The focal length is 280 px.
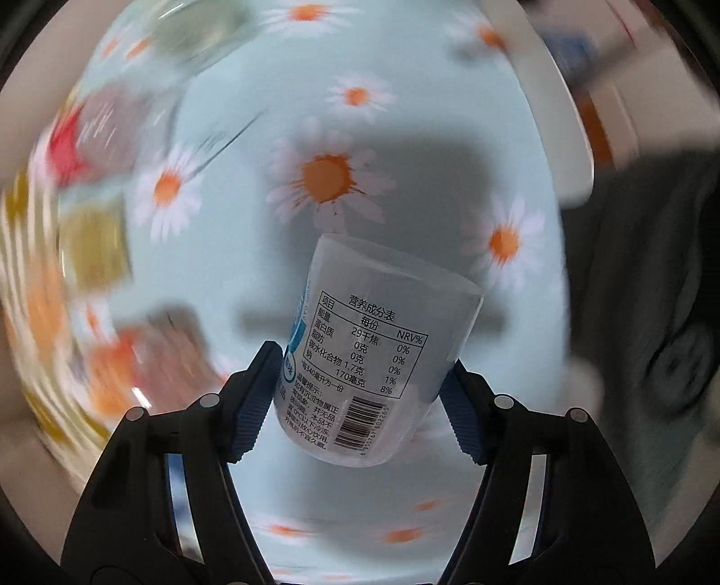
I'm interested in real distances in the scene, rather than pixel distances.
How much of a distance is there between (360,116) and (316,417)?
145mm

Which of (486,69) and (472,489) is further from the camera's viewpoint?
(472,489)

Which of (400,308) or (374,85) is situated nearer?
(400,308)

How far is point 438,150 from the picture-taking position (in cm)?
13.5

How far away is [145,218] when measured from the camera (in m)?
0.140

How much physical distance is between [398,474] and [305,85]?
0.841 ft

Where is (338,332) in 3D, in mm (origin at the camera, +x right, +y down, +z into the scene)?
(-6, 17, 80)

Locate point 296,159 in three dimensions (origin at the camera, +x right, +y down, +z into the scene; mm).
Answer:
(-33, -63, 137)

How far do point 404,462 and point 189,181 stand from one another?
0.741 ft

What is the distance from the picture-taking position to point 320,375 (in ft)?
0.273

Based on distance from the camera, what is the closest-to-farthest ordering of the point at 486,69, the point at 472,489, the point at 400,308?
1. the point at 400,308
2. the point at 486,69
3. the point at 472,489

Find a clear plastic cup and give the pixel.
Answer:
(369, 360)

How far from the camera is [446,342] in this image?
81 millimetres

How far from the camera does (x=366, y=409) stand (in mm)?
82

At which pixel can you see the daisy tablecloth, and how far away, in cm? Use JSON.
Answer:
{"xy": [405, 148], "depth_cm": 13.5}

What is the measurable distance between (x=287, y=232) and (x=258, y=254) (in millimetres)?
20

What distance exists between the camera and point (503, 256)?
0.455 feet

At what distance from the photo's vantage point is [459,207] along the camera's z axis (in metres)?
0.137

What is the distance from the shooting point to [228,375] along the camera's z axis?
0.485 ft
